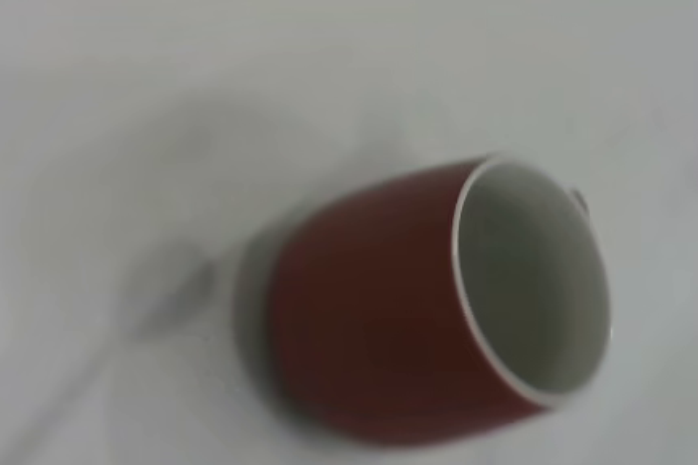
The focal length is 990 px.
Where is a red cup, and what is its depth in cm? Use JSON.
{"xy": [438, 301], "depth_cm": 27.8}
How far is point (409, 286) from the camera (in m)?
0.28
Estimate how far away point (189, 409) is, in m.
0.30
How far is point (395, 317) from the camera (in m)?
0.29
